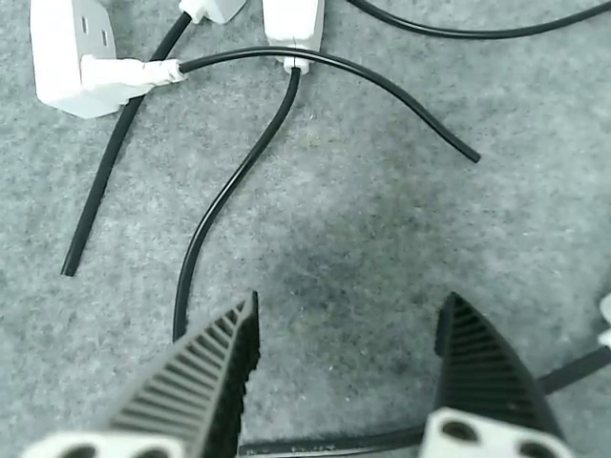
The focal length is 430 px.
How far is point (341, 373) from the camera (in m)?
0.157
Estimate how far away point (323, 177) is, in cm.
17.7
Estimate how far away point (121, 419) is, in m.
0.079
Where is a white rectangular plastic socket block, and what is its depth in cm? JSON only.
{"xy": [71, 29], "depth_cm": 17.1}
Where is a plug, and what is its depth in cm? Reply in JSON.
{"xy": [293, 23], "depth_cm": 15.6}
